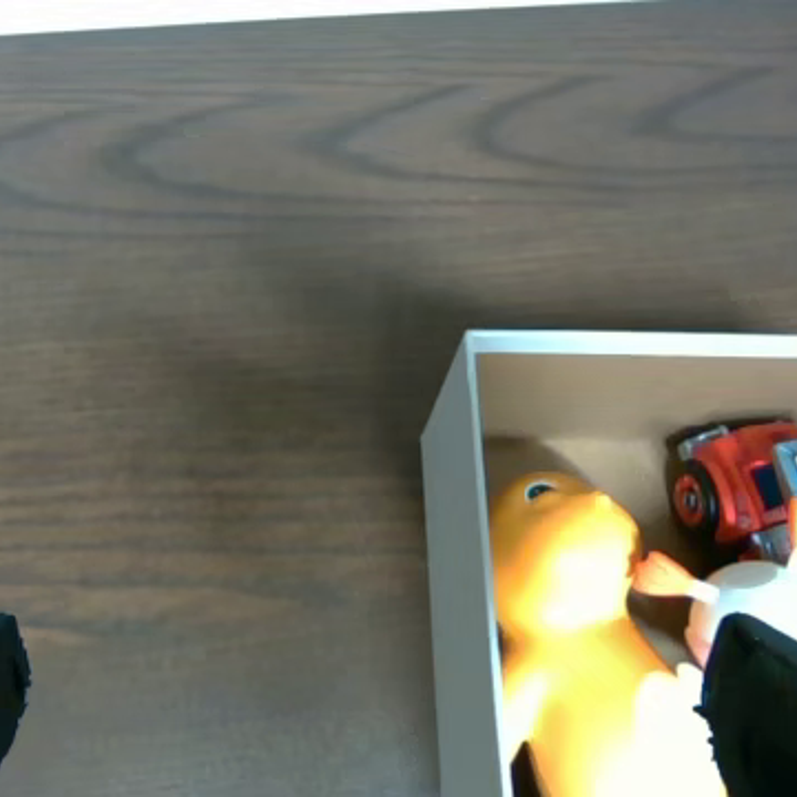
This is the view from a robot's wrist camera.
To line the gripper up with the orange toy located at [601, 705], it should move seventy-nine millimetres right and one hundred thirteen millimetres down.
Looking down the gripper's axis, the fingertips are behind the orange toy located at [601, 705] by eighty-nine millimetres.
